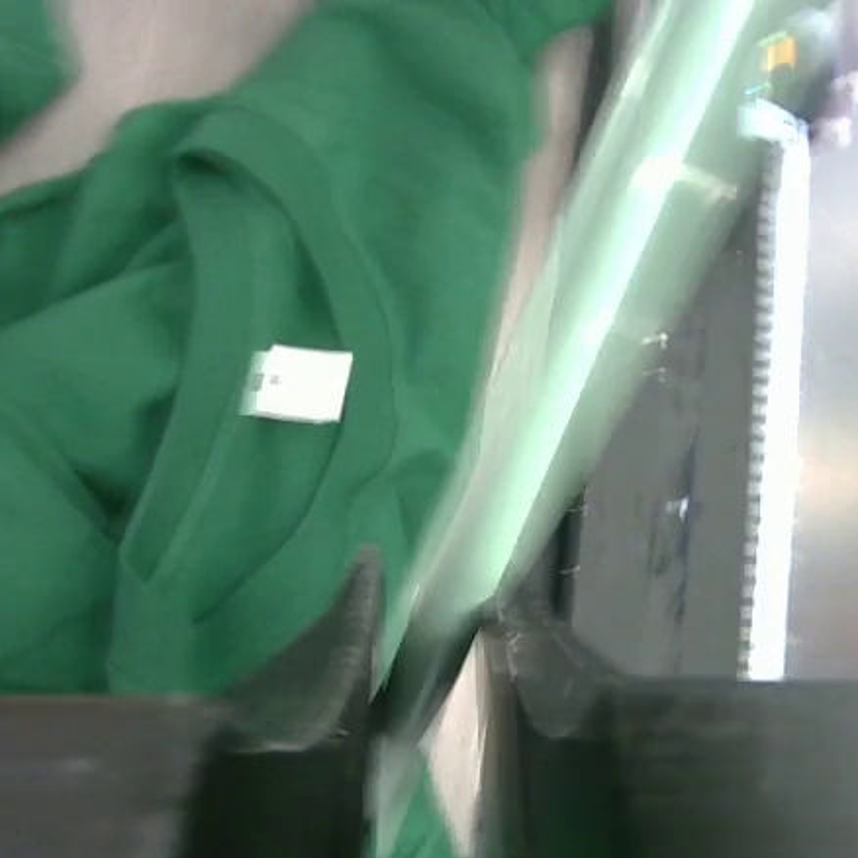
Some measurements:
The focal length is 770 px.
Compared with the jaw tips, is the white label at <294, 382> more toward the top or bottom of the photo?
top
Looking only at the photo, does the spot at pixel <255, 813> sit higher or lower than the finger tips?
lower
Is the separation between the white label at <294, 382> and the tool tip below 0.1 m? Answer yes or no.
no
